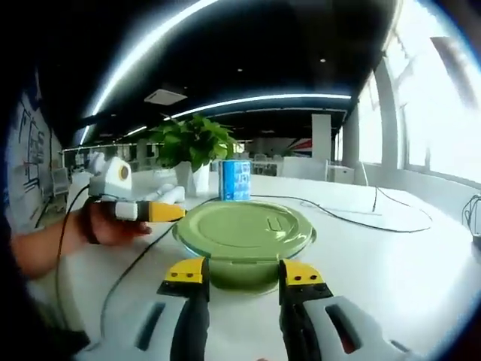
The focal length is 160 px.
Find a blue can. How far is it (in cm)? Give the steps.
Pixel: (235, 180)
Opposite edges: (219, 180), (250, 180)
Apparent span = 250 − 219 = 31 px
True span ≈ 10.4 cm
Distance from the camera = focal length × true span / apparent span = 160 × 10.4 / 31 = 53.7 cm
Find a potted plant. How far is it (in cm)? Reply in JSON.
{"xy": [194, 147], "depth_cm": 53.7}
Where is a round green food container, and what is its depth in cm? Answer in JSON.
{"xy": [244, 248], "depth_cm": 12.7}
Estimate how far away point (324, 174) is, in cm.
137.3
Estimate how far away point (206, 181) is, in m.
0.671
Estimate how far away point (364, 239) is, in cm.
25.5
